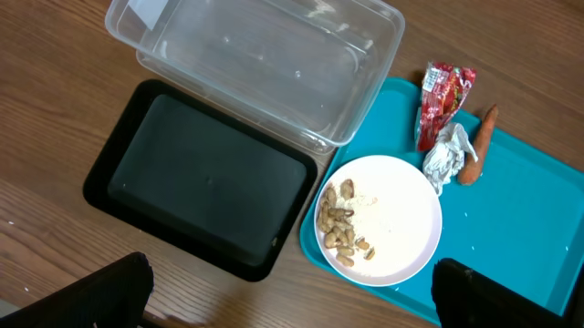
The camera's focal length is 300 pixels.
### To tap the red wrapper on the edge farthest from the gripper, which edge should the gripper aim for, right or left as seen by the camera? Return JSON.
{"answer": "right"}

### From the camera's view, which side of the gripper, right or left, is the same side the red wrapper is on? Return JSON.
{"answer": "right"}

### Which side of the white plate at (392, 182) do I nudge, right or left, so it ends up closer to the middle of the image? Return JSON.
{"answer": "right"}

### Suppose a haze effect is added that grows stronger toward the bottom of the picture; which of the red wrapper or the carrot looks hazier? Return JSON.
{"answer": "the carrot"}

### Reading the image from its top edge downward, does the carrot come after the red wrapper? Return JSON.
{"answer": "yes"}

